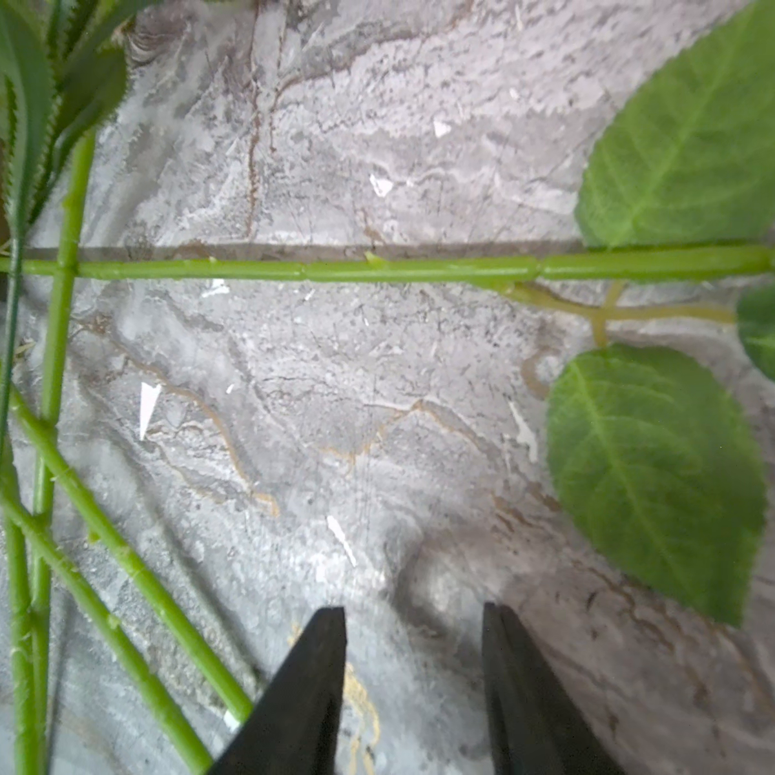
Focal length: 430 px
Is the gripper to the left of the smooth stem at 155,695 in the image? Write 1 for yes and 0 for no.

0

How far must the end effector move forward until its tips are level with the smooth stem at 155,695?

Something like 10 millimeters.

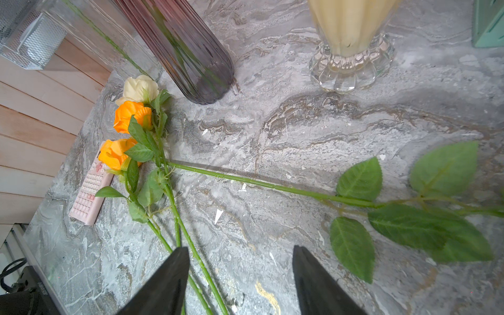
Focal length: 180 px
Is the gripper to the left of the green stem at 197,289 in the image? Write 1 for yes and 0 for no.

0

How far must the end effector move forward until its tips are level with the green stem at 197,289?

Something like 58 millimeters.

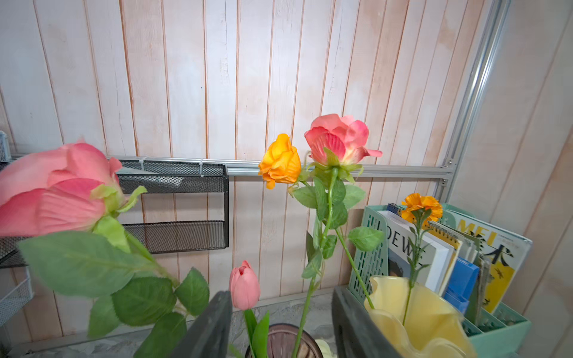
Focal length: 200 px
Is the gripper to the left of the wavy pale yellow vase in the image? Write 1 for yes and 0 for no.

1

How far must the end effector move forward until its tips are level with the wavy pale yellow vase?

Something like 147 millimeters.

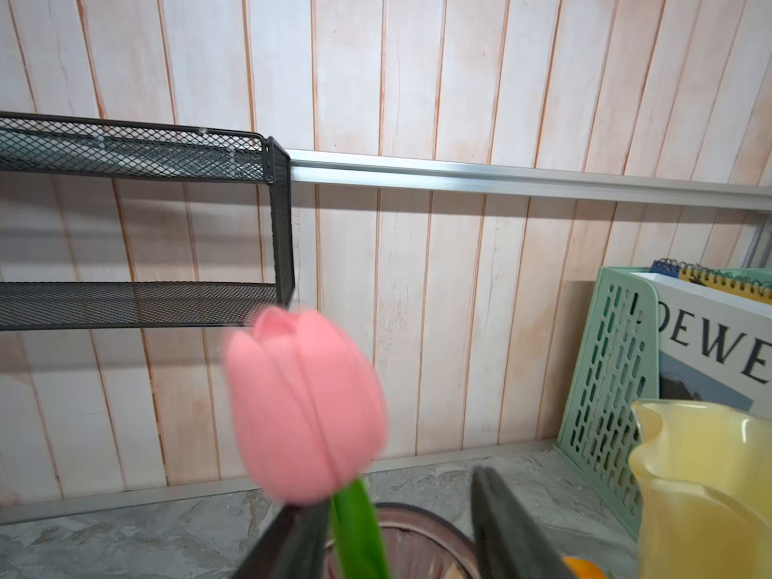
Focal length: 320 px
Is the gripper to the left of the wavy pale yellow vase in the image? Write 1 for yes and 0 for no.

1

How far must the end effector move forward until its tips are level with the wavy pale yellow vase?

Something like 76 millimeters.

